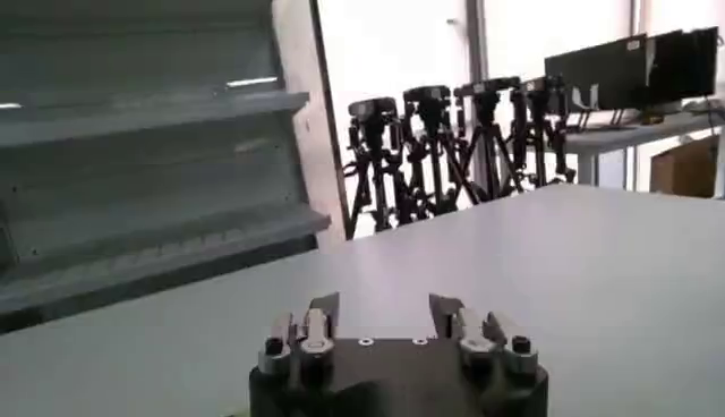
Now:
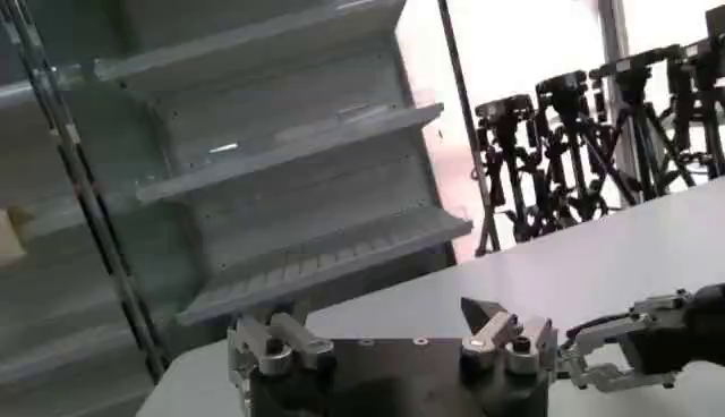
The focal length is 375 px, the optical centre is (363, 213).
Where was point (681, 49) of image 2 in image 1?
[522, 82]
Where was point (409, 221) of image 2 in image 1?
[270, 213]
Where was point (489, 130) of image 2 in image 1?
[359, 129]
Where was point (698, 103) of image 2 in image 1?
[532, 132]
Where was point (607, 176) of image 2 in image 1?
[462, 186]
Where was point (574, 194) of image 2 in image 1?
[432, 200]
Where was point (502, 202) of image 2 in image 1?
[368, 202]
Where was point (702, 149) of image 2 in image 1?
[533, 170]
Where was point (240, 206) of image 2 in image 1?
[65, 181]
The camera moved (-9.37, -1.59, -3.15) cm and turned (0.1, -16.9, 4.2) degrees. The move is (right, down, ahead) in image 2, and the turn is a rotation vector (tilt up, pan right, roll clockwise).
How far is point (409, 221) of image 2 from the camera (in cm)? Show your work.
In image 1: (270, 213)
Lens distortion: small
Corrected for the turn = (270, 213) rotated by (-0.1, 16.9, -4.2) degrees = (383, 216)
Parallax in x = 383 − 409 = -26 px
Pixels from centre = 383 − 363 = 20 px
Depth = (focal length × move right − pixels from centre × move ahead) ÷ parallax = (375 × (-9.37) − 20 × (-3.15)) ÷ (-26) = (-3513.75 − (-63)) ÷ (-26) = -3450.75 ÷ (-26) = 132.7 cm
